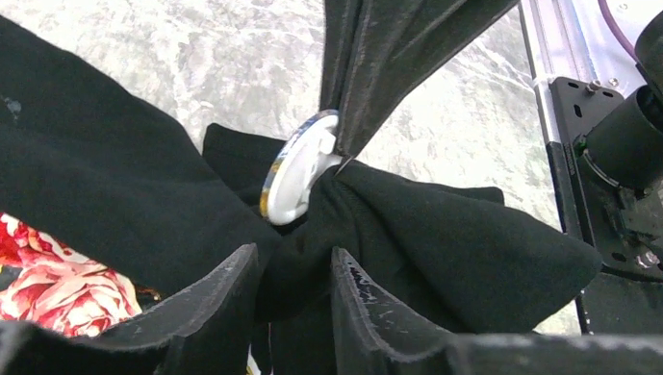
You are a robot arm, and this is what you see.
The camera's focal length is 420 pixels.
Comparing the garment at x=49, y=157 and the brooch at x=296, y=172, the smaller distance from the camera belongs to the brooch.
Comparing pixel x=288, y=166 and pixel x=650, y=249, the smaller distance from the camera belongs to pixel x=288, y=166.
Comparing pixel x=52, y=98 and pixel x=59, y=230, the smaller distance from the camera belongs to pixel x=59, y=230.
